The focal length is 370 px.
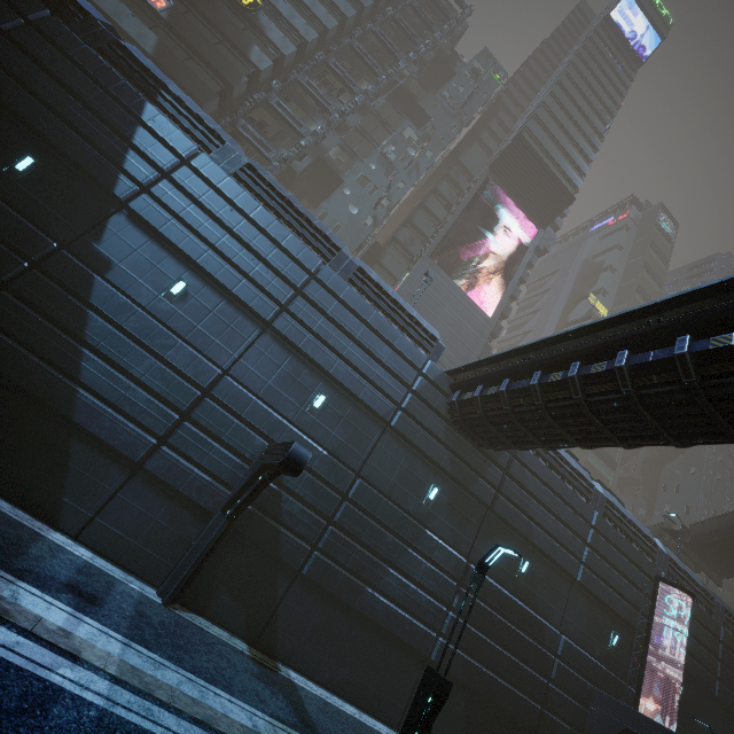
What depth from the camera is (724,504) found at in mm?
50688

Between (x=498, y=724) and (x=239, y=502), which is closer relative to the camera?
(x=239, y=502)

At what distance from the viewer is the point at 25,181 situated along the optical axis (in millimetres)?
11125

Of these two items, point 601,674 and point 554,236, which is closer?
point 601,674

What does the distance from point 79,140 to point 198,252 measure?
4881 mm

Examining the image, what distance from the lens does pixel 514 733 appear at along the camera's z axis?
14266 millimetres

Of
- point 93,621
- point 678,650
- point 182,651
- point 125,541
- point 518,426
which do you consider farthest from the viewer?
point 678,650

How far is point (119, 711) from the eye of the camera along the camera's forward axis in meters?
5.27

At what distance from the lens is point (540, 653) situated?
15336mm

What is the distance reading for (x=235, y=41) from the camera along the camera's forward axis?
26688mm

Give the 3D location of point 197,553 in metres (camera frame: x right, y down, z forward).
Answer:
(-4.78, 5.26, 10.37)

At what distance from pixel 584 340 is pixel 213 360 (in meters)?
11.9

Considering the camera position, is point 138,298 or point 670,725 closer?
point 138,298

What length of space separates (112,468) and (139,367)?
2.99 m

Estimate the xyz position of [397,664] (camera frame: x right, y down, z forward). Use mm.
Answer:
(1066, 10441, 12875)

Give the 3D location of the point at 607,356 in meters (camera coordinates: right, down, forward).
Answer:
(6.72, -0.30, 10.27)

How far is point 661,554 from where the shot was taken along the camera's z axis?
20.8 m

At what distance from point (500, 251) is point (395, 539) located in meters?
45.0

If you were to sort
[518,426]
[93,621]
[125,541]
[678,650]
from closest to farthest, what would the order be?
[93,621] < [125,541] < [518,426] < [678,650]

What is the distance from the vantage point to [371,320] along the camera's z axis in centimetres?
1520

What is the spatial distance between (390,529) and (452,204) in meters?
36.1

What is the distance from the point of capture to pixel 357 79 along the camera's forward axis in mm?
35375

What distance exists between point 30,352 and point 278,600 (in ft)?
33.9
